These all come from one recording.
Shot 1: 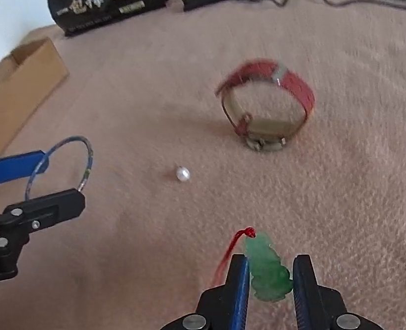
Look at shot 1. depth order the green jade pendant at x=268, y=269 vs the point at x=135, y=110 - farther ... point at x=135, y=110
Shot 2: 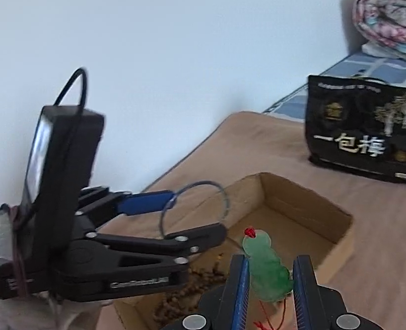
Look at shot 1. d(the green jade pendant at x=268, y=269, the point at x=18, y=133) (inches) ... 14.4
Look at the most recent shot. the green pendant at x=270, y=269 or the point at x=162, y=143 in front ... green pendant at x=270, y=269
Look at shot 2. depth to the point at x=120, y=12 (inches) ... 17.8
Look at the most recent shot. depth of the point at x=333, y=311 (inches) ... 3.0
